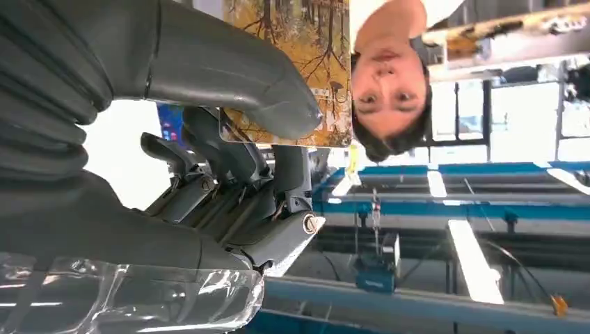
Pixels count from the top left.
### Is the gap between the camera and the surface at 317,204 smaller than 7 m? True or false?
true

### At what distance from the camera does the surface at 560,217 appear? Tell me briefly.
3.56 m from the camera.

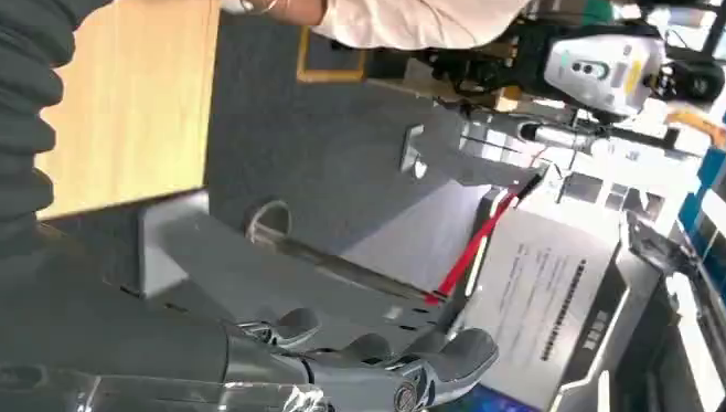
### Is the gap between the camera and the surface at 476,102 smaller than 4.2 m? True or false?
true

### At what distance from the camera does the surface at 584,30 appear? Tell me briefly.
1.75 m from the camera.

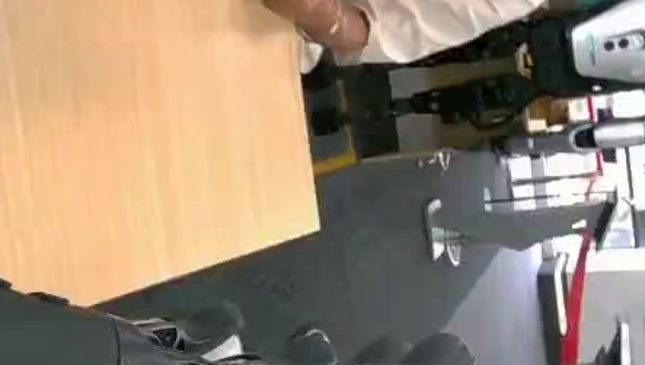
### Is the gap between the camera and the surface at 578,66 smaller than 4 m? True or false?
true

### At what distance from the camera does the surface at 24,149 appear? Tell me briefly.
0.38 m from the camera.

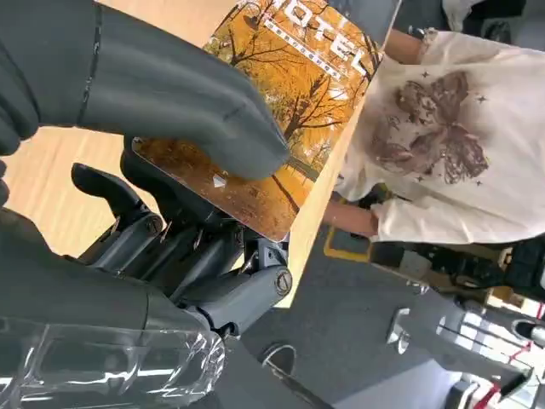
### Is the gap between the camera and the surface at 438,215 smaller than 2 m? True or false?
true

### At what distance from the camera does the surface at 467,17 appear? Tell me briefly.
2.70 m from the camera.

